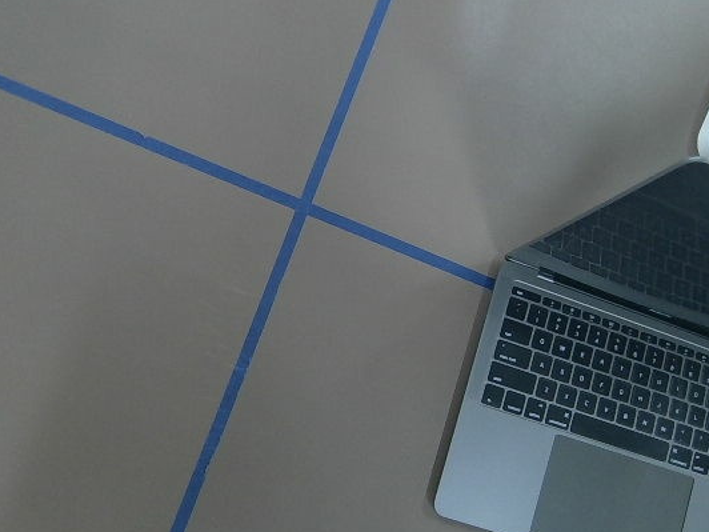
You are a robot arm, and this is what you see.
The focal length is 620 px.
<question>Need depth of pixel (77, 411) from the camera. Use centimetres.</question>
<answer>44.8</answer>
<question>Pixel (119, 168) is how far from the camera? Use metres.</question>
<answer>0.471</answer>
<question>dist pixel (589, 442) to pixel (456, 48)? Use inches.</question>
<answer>14.0</answer>
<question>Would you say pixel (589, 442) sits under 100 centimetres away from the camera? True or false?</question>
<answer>true</answer>
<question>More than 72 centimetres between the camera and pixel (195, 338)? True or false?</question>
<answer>false</answer>
